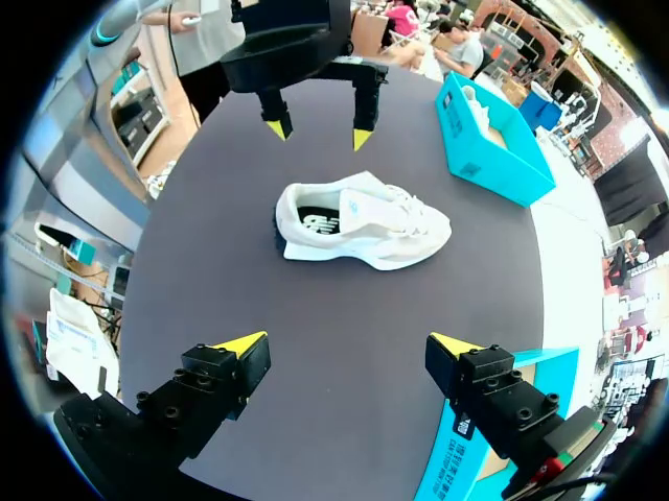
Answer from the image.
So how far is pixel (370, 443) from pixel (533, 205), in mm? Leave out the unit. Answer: 784
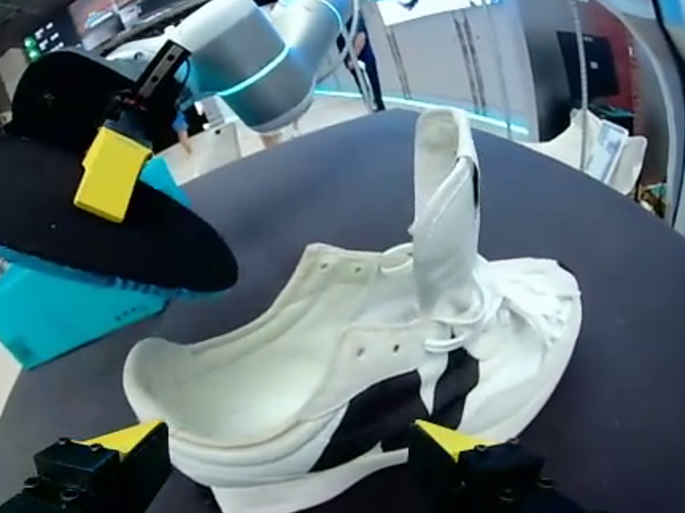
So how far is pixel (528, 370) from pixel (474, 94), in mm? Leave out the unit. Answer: 4119
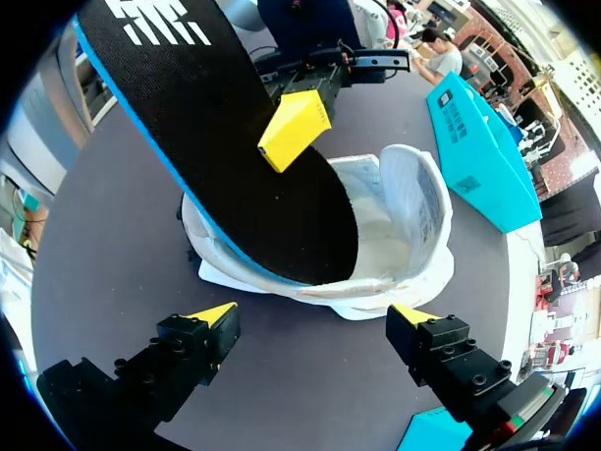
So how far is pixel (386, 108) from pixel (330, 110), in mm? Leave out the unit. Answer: 358
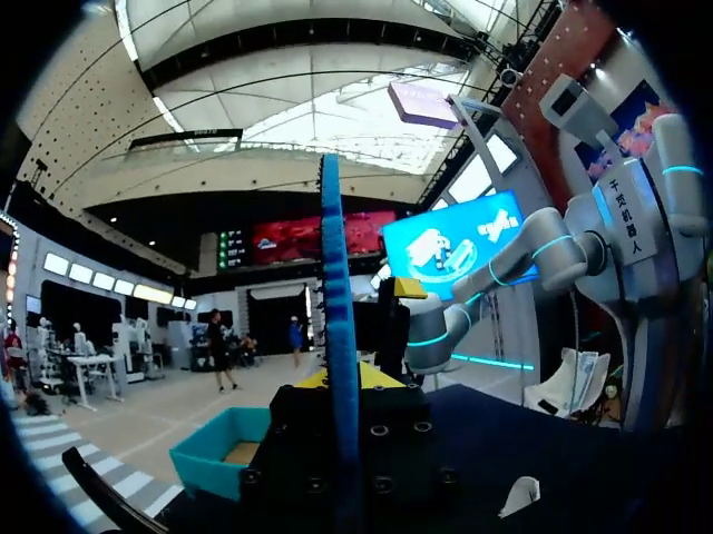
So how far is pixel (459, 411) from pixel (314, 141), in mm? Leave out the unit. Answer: 5494
